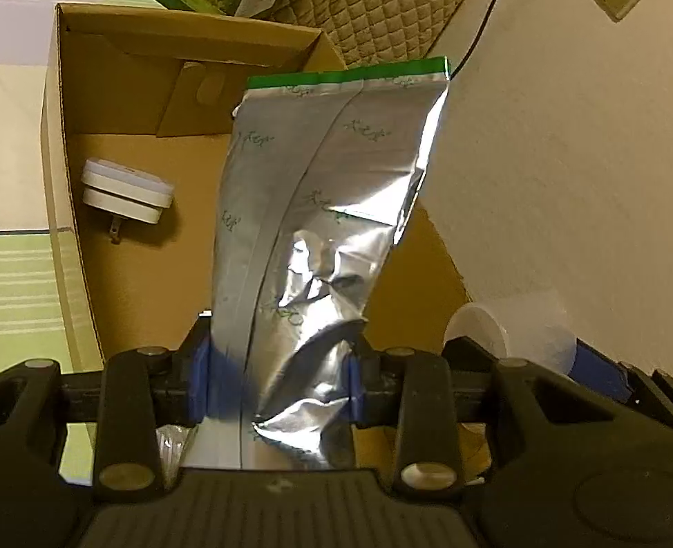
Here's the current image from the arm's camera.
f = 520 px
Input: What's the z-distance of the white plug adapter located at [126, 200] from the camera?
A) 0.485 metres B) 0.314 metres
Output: B
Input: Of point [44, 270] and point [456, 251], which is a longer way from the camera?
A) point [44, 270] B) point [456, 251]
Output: B
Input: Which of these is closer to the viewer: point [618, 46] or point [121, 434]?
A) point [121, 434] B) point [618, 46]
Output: A
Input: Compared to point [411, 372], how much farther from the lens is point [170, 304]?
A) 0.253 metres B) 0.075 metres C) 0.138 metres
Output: A
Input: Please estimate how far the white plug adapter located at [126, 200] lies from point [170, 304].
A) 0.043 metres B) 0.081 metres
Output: B
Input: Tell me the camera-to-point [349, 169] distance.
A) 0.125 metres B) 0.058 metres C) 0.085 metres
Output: A
